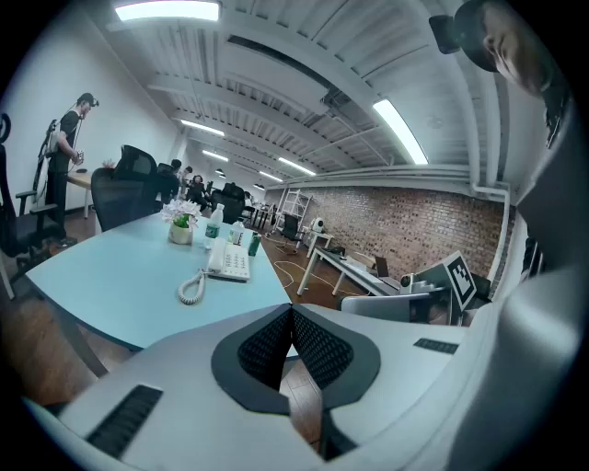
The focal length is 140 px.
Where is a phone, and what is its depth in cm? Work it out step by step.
Position in the image: (227, 260)
Edges: (209, 255), (249, 265)
Span in pixels = sqrt((249 - 209)^2 + (265 - 255)^2) = 41 px
Actual span ≈ 15.9 cm
Depth = focal length * actual span / span in pixels = 140 * 15.9 / 41 = 54.3 cm
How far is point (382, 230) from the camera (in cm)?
265.7
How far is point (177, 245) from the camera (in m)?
0.525
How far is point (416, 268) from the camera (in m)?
1.913
